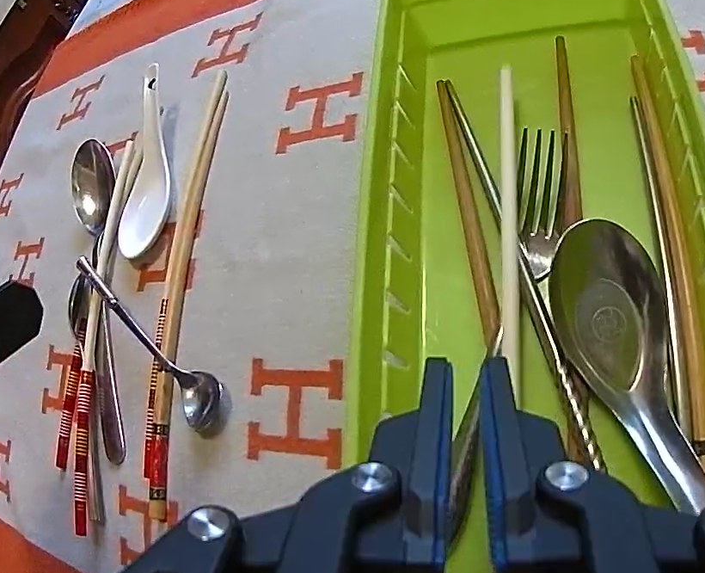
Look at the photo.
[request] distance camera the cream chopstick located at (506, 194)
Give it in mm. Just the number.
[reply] 189
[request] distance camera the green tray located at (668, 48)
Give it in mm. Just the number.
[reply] 151
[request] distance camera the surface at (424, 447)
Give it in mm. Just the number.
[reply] 93
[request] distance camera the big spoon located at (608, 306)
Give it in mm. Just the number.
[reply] 158
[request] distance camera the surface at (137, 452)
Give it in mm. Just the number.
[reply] 245
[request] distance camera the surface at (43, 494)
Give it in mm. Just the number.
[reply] 270
